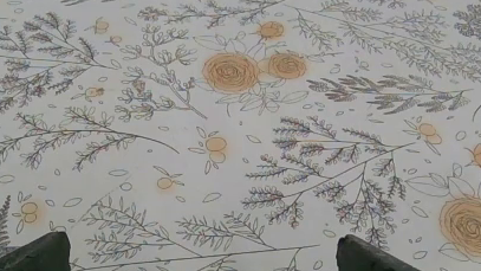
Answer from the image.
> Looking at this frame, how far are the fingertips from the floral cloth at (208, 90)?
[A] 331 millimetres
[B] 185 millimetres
[B]
